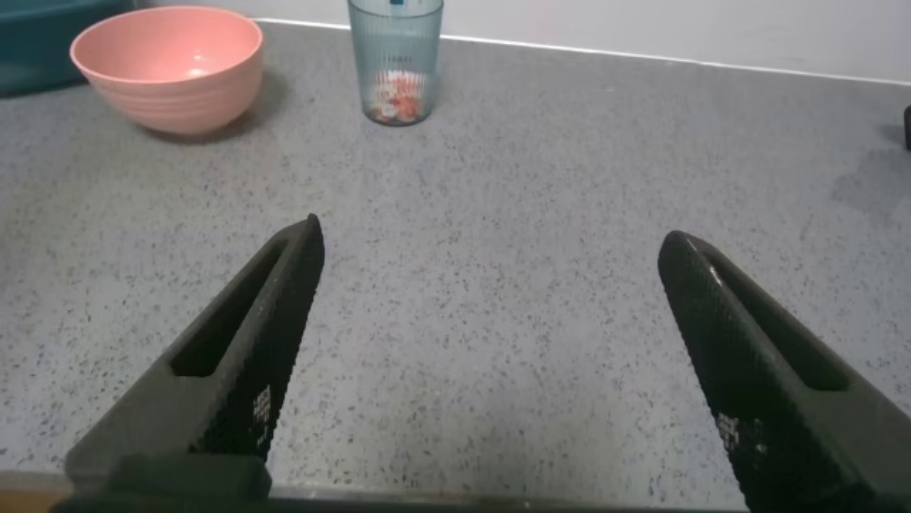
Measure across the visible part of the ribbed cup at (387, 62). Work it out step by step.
True size ≈ 7.2 cm
Endpoints: (356, 62), (434, 62)
Apparent size = 434 − 356 = 78 px
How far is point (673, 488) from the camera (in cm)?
24.9
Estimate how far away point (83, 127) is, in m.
0.429
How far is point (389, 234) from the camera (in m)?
0.361
